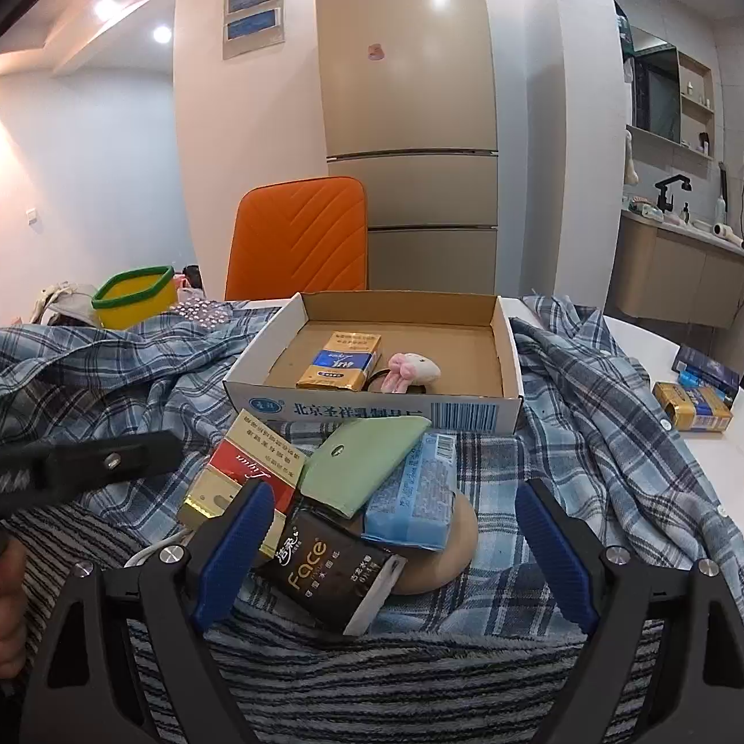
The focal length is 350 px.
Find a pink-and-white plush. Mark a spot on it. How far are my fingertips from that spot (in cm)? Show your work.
Where the fingertips would meet: pixel (398, 482), depth ≈ 12.9 cm
Pink-and-white plush: pixel (406, 368), depth ≈ 29.2 cm
Ahead = object depth - fingertip depth = 29.2 - 12.9 = 16.3 cm
Right of the fingertips ≈ 0.8 cm
Down from the fingertips ≈ -5.1 cm
Total distance = sqrt(ahead^2 + right^2 + down^2) = sqrt(16.3^2 + 0.8^2 + (-5.1)^2) = 17.1 cm
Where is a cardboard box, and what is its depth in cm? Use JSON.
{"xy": [463, 332], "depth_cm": 38.5}
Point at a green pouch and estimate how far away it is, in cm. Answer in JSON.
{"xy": [352, 463], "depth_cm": 19.3}
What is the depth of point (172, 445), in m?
0.13
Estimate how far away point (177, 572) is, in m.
0.06
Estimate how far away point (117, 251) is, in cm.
208.8
